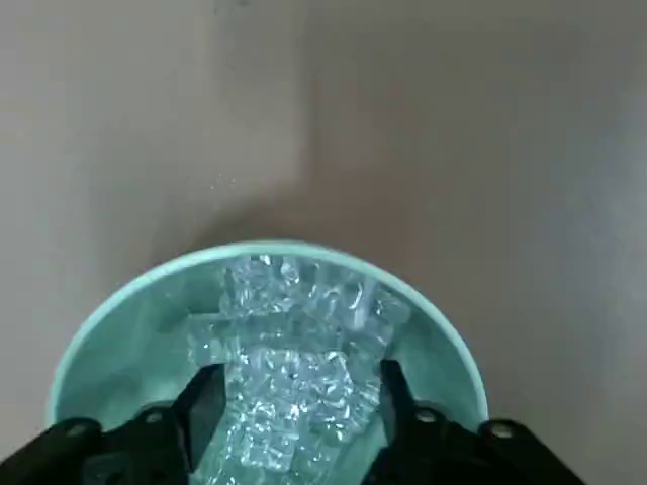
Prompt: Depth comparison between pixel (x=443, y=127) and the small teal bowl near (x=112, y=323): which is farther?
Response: pixel (x=443, y=127)

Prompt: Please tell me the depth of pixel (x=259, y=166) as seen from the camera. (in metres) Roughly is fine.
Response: about 0.15 m

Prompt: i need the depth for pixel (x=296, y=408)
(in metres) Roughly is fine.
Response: about 0.15 m

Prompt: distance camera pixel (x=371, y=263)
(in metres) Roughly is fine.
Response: about 0.16 m

